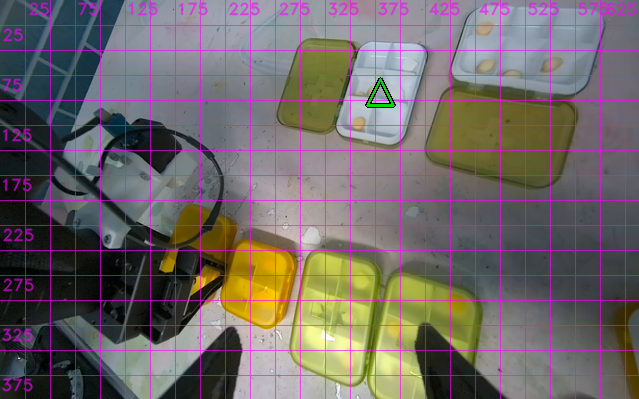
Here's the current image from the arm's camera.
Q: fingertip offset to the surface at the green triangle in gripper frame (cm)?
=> right by 5.6, up by 8.2 and forward by 18.0
